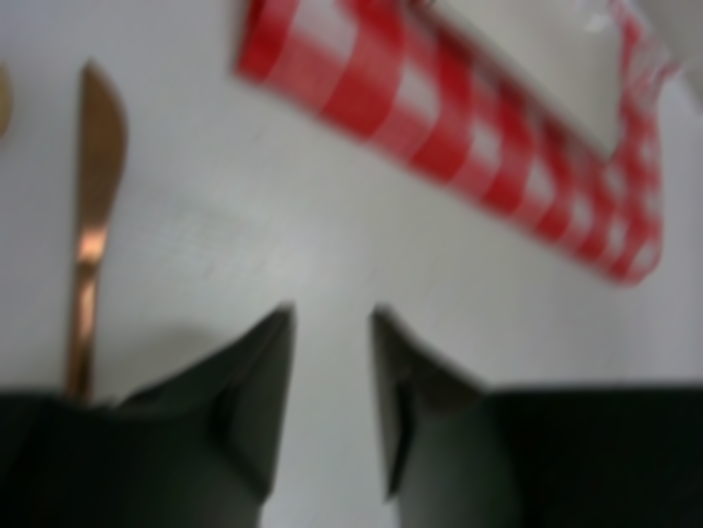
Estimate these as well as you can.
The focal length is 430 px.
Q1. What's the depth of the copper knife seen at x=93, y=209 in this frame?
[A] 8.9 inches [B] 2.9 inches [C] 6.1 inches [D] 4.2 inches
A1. [C] 6.1 inches

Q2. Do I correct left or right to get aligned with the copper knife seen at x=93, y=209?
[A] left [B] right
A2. [A] left

